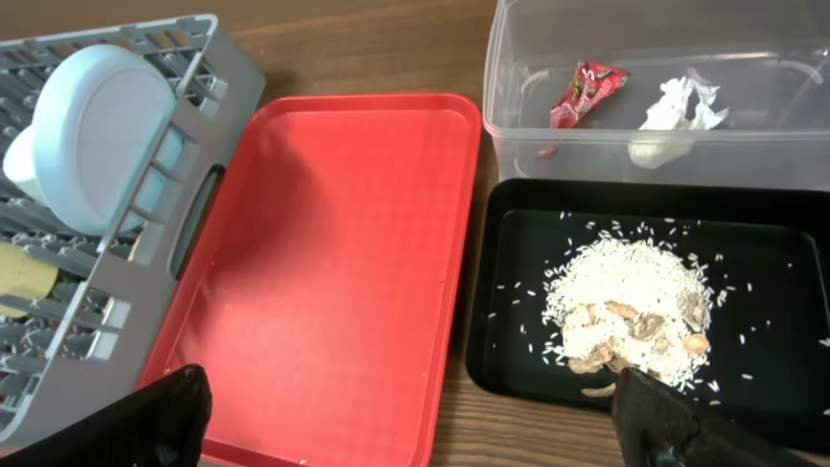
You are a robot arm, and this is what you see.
What is the Euclidean distance from the gripper fingertips to the red tray near [309, 315]? 0.33 m.
Say how far the tool tip is from the white plate near [108, 99]. 0.40 m.
how far ahead along the gripper direction is the red snack wrapper 0.39 m.
Along the gripper's pointing direction, how far is the fingertip plane from the black tray near [761, 226]? 0.25 m.
Is the target, the red snack wrapper, left or right of where the fingers are? Right.
Tell me if the black tray near [761, 226] is further right than the fingers. Yes.
